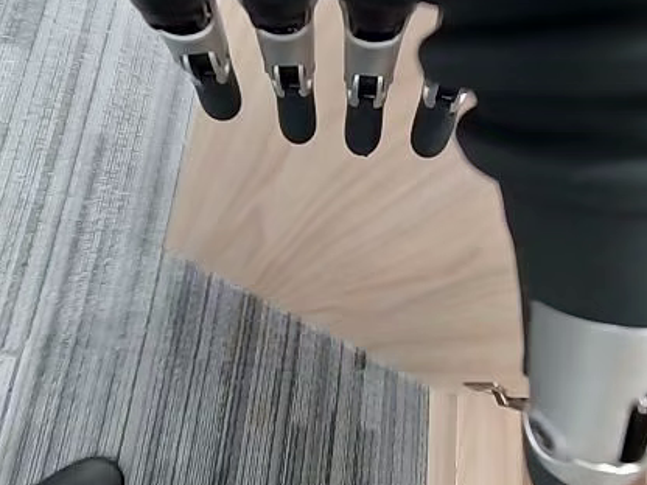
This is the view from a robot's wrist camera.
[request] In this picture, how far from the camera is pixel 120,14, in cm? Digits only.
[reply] 68.4
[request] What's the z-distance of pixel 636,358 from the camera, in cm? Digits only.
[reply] 7.2
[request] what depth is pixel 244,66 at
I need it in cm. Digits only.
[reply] 25.4
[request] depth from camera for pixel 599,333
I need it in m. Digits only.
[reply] 0.073
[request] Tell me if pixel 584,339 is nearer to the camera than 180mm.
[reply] Yes.
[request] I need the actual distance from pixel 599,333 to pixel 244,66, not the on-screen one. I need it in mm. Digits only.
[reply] 223
